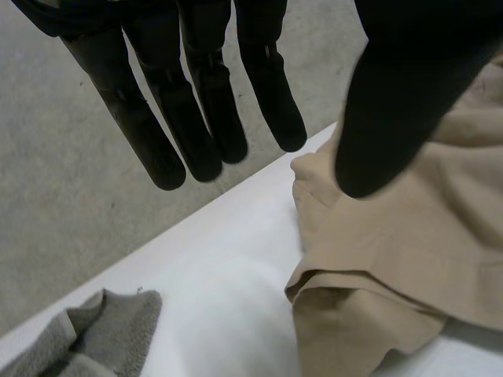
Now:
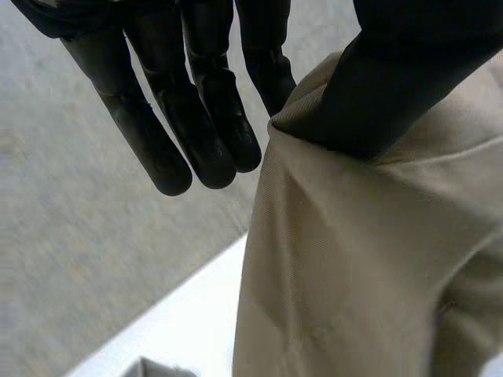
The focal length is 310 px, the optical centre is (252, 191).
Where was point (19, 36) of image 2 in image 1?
out of view
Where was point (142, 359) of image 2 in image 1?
[104, 290]
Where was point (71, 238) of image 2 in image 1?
[40, 173]
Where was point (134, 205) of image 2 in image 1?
[111, 146]
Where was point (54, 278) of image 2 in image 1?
[18, 215]
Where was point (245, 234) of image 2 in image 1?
[227, 191]
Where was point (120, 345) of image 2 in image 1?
[84, 292]
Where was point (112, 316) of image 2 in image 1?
[78, 264]
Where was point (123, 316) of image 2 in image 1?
[90, 266]
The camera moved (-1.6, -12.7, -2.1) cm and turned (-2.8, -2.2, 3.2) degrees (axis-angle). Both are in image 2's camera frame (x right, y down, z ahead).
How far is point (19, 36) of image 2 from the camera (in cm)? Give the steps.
Same point in image 1: out of view, so can't triangulate
Estimated depth ≈ 49.7 cm
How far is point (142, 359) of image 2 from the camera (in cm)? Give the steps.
Same point in image 1: (104, 290)
Lens distortion: small
Corrected for the turn = (104, 290) rotated by (2.8, 2.2, -3.2) degrees = (126, 280)
Shift in y = 280 − 359 = -79 px
Pixels from centre = 280 − 191 = 89 px
Depth = (focal length × move down − pixels from centre × move ahead) ÷ shift = (310 × (-12.7) − 89 × (-2.1)) ÷ (-79) = (-3937 − (-186.9)) ÷ (-79) = -3750.1 ÷ (-79) = 47.5 cm
